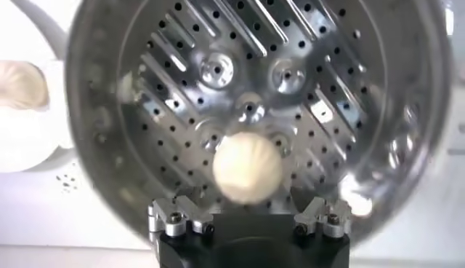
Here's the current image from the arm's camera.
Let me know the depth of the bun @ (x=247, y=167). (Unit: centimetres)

About 23.1 centimetres from the camera.

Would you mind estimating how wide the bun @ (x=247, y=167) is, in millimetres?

About 73 millimetres, judging by the image.

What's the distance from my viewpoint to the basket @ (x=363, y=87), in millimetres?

Approximately 246 millimetres.

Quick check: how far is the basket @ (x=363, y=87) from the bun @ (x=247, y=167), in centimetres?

Around 14.7 centimetres.

